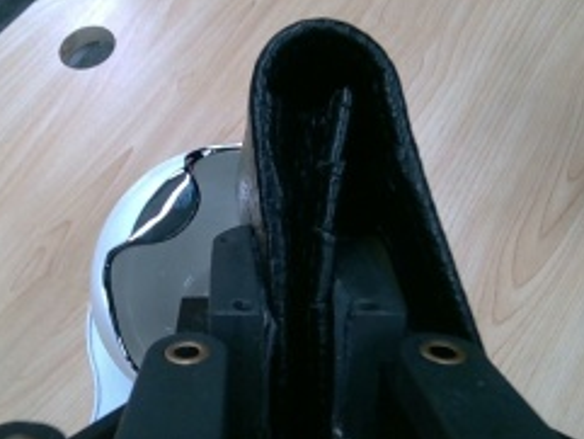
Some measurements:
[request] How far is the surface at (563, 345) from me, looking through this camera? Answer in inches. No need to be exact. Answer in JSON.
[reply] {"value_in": 13}
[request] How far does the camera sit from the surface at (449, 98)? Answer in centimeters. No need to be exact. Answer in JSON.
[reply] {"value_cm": 41}
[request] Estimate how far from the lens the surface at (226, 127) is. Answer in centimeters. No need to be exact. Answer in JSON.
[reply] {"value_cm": 39}
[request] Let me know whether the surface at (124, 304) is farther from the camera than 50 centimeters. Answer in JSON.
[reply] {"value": false}
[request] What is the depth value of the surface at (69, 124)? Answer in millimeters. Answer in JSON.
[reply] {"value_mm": 396}
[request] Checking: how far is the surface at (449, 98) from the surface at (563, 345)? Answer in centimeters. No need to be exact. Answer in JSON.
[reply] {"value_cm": 19}
